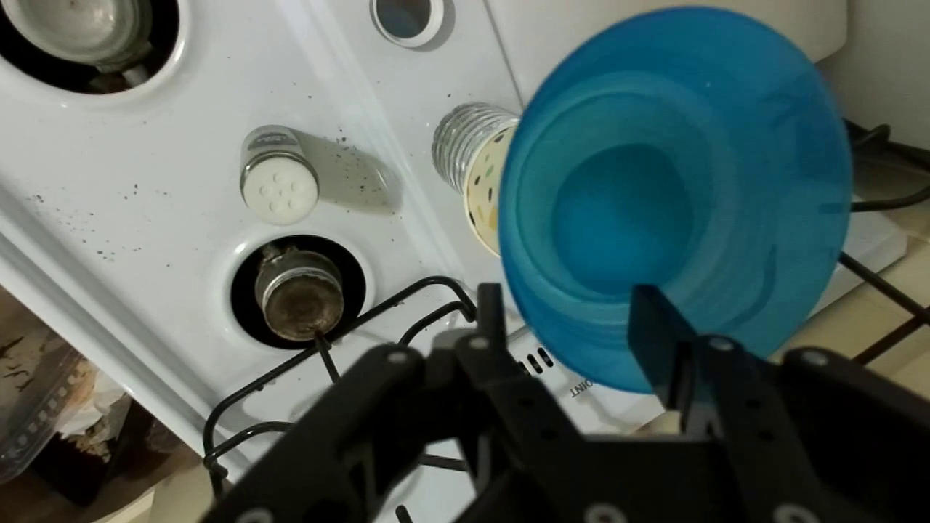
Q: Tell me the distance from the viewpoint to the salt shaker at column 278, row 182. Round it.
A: 29cm.
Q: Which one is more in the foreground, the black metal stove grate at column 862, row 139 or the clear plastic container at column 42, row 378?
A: The black metal stove grate.
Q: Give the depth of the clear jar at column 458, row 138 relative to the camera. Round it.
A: 33cm.
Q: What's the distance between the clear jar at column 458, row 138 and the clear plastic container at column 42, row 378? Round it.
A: 50cm.
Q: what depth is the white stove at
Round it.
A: 35cm.
